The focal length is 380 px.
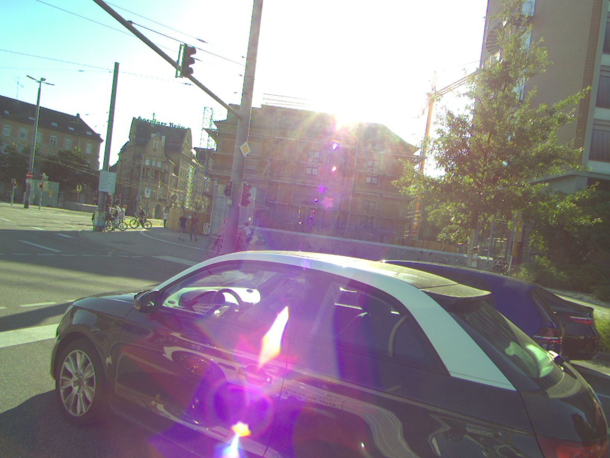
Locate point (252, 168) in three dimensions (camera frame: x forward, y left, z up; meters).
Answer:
(38.54, 5.29, 5.92)

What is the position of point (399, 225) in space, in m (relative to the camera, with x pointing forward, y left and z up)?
(38.19, -9.60, 0.32)

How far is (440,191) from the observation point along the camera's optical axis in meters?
9.80

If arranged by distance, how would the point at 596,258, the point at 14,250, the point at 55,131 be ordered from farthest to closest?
the point at 55,131, the point at 596,258, the point at 14,250

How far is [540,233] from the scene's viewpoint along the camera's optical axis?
25187 mm

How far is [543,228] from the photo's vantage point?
24932 millimetres

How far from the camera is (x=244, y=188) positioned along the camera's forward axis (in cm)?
1365

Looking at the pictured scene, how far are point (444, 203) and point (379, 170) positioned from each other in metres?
28.6

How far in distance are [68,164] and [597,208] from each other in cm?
8189

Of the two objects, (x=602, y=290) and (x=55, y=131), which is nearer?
(x=602, y=290)

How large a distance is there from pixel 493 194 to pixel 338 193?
2899 cm

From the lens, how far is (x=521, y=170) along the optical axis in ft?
29.0

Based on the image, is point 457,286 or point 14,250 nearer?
point 457,286

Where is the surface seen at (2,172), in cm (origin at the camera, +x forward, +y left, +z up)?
(6820, 5484, 986)

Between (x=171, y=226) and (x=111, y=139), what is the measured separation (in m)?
13.6

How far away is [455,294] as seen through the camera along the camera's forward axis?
1.83 m

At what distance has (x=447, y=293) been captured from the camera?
1.93 meters

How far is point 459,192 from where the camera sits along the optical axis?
9.03m

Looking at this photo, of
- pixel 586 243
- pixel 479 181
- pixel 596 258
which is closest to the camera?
pixel 479 181

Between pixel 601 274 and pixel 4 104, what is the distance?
97716mm

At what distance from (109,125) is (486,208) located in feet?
76.2

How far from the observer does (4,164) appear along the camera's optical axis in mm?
72004

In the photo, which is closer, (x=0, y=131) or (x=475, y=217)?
(x=475, y=217)
